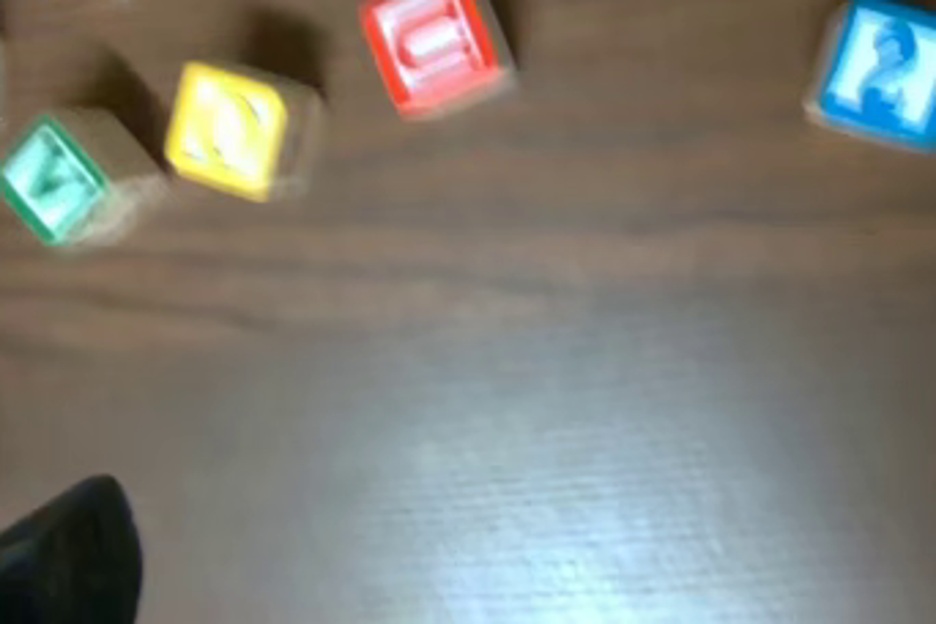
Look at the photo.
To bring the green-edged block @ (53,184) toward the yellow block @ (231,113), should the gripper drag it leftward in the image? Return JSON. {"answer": "no"}
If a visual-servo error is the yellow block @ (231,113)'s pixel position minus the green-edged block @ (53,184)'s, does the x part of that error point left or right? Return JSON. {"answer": "right"}
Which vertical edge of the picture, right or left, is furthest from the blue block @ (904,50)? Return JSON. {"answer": "left"}
